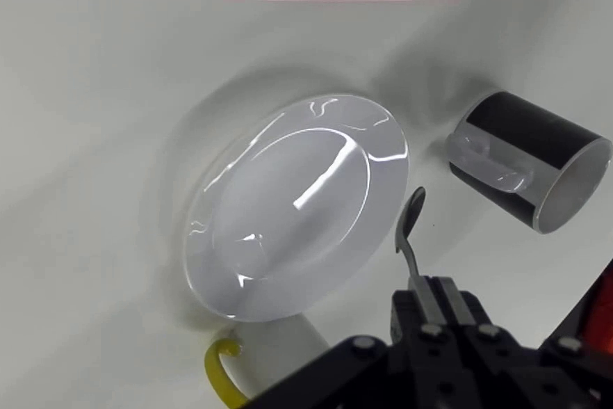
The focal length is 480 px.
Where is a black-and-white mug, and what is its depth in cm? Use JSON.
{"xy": [529, 135], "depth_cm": 37.4}
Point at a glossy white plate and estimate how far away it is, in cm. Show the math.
Location: (290, 208)
Edge pixels: (187, 284), (402, 130)
Span in the image = √((402 - 187)² + (284 - 130)²) = 264 px
Actual span ≈ 18.7 cm
Distance from the camera = focal length · actual span / span in the image = 480 · 18.7 / 264 = 34.0 cm
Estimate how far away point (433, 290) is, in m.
0.15
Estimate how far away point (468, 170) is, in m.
0.40
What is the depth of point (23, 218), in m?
0.24
